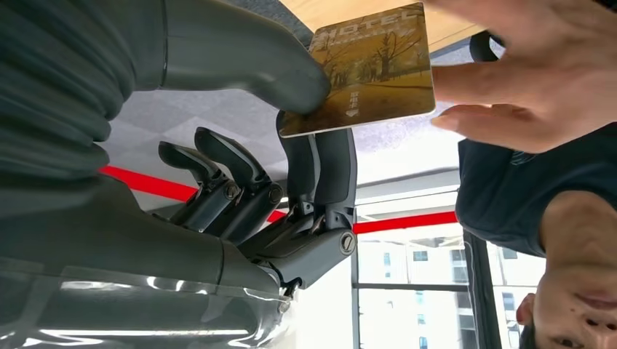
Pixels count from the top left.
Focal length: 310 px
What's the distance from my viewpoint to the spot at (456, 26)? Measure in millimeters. About 397 mm
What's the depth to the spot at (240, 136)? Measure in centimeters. About 250.6 cm
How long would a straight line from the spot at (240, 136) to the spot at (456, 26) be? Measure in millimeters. About 2235 mm
